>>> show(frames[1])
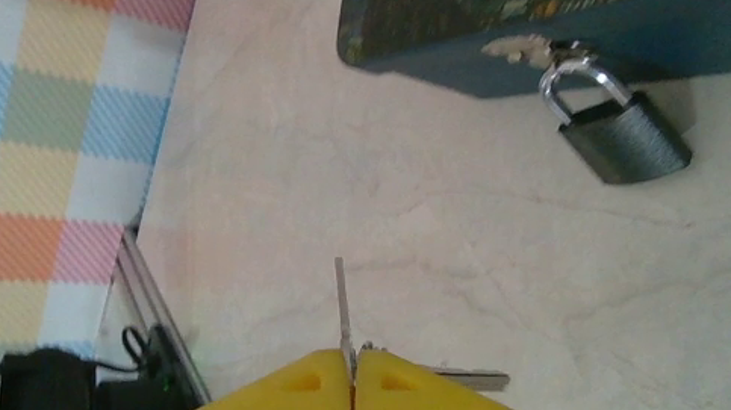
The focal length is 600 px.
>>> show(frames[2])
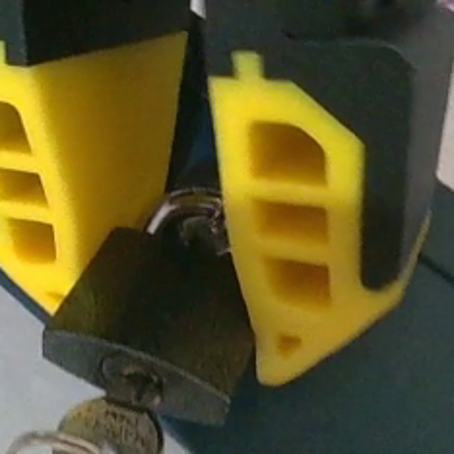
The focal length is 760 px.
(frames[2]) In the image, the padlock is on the left.
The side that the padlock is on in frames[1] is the right.
